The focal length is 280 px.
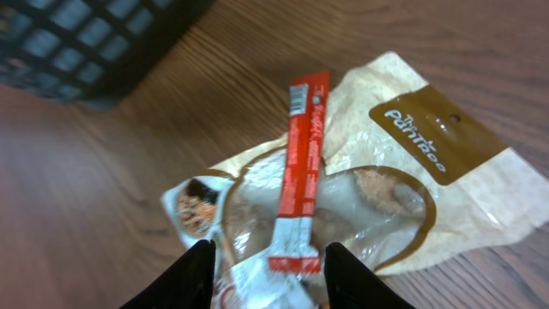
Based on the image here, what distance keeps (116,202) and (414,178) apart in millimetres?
266

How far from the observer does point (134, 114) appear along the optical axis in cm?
30.6

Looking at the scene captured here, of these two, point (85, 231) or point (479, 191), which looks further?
point (85, 231)

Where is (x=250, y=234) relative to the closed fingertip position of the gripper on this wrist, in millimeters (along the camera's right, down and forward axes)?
(-14, 21, 97)

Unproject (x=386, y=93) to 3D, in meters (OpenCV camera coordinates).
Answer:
(0.085, -0.044, 0.207)

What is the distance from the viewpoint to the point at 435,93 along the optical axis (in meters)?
0.21

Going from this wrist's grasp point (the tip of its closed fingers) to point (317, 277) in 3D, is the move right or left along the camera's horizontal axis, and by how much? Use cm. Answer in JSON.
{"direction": "right", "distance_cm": 2.9}

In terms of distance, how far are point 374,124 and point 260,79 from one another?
0.12m

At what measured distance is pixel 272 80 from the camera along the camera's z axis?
10.40 inches

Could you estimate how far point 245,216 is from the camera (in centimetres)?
19.9

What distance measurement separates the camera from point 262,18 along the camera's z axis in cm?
29.4

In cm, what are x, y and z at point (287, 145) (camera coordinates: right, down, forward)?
(1.2, -0.6, 21.4)

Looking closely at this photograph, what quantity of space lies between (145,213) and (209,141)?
9.0cm

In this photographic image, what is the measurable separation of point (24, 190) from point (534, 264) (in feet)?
1.55

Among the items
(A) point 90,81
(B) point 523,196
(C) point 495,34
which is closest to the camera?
(B) point 523,196

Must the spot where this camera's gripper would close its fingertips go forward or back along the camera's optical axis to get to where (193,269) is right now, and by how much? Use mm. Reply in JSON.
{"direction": "back", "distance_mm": 22}

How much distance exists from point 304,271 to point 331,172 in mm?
68

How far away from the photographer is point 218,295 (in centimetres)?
18.7

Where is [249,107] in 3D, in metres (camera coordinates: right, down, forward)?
(-0.021, -0.043, 0.262)

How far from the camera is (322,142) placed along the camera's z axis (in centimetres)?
20.5

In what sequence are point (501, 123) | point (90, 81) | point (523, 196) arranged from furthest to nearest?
1. point (90, 81)
2. point (501, 123)
3. point (523, 196)

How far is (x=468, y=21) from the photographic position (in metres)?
0.23

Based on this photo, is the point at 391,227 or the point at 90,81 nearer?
the point at 391,227

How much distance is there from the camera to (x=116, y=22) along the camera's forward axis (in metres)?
0.25

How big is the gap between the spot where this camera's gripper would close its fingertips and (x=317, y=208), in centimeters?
10.1

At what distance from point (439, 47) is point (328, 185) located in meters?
0.15
